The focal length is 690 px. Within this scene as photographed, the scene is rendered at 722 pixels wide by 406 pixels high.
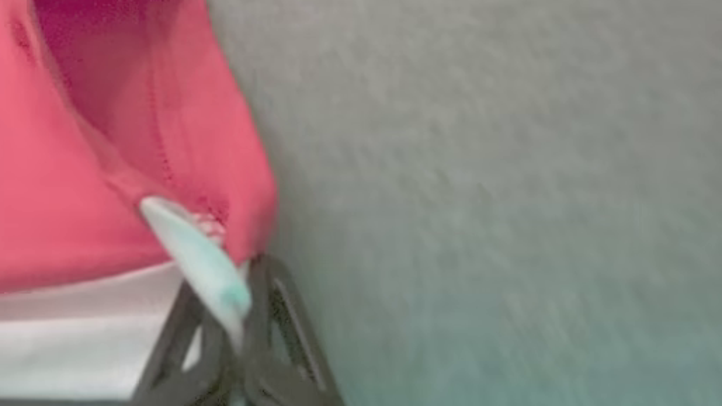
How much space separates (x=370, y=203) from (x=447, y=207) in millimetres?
14

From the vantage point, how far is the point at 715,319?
10.9cm

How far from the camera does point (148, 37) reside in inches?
6.84

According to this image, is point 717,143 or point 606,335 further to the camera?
point 717,143

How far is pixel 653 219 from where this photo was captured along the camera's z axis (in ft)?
0.397

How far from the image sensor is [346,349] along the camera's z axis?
113 millimetres

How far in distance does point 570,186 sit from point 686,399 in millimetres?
40

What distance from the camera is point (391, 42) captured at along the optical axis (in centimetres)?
16.2

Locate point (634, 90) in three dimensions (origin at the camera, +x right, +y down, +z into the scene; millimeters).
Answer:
(50, -21, 140)

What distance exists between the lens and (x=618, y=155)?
13.1 cm

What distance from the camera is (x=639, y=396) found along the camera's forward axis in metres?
0.103

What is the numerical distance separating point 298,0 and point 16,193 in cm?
8.7

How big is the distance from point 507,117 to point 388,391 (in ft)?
0.199

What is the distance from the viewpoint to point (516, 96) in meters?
0.144

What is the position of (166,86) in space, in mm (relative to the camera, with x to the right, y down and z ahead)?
(-46, -28, 159)

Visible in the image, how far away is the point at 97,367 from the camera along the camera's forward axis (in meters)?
0.110

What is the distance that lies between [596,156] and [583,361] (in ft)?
0.132

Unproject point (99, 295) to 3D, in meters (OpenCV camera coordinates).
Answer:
(-0.047, 0.017, 0.118)

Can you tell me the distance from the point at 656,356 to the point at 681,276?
0.57 inches
